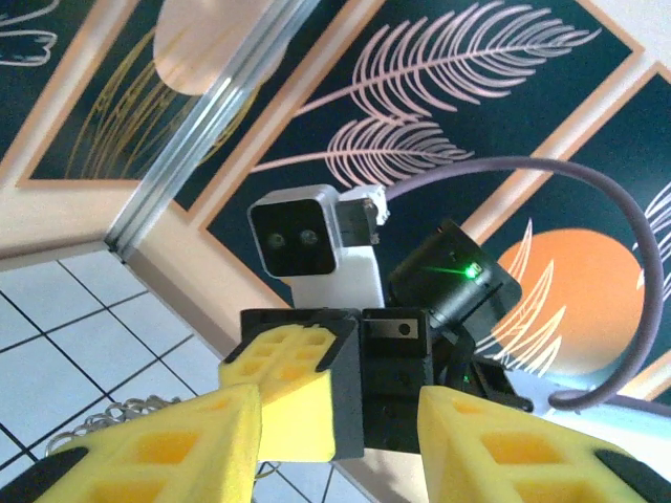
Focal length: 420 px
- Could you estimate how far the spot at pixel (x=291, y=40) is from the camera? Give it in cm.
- 63.1 cm.
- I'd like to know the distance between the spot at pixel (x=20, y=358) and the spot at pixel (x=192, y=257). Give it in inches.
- 12.8 in.
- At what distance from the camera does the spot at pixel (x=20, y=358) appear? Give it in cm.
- 42.7 cm.
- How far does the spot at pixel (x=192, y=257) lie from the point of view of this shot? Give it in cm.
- 72.6 cm.
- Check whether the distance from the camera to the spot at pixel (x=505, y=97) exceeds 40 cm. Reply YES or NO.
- YES.
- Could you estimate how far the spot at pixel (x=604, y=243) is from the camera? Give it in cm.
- 60.0 cm.
